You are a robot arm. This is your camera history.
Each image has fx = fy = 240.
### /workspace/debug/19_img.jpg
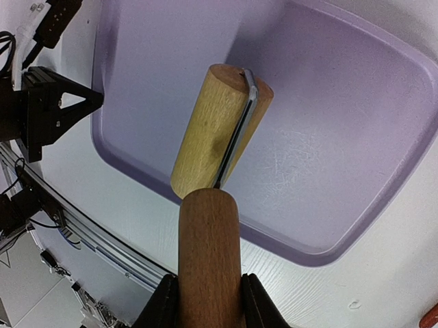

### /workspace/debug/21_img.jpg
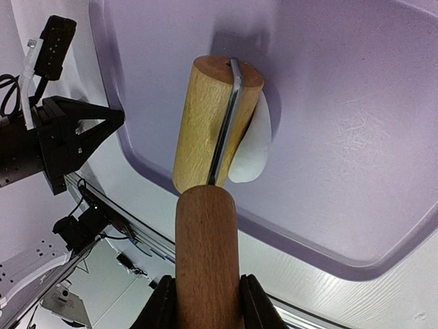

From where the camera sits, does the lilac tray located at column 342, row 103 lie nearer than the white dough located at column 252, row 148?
Yep

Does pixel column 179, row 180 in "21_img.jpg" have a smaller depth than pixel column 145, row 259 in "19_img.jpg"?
Yep

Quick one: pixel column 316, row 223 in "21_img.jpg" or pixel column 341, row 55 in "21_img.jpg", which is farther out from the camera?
Pixel column 316, row 223 in "21_img.jpg"

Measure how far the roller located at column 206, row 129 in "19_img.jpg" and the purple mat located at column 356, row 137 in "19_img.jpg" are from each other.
11.6 cm

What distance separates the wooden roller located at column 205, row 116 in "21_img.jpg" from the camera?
11.6 cm

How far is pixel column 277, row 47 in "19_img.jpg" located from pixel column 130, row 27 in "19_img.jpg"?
13.6 cm

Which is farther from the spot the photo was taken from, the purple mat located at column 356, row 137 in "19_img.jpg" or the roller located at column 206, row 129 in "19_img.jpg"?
The purple mat

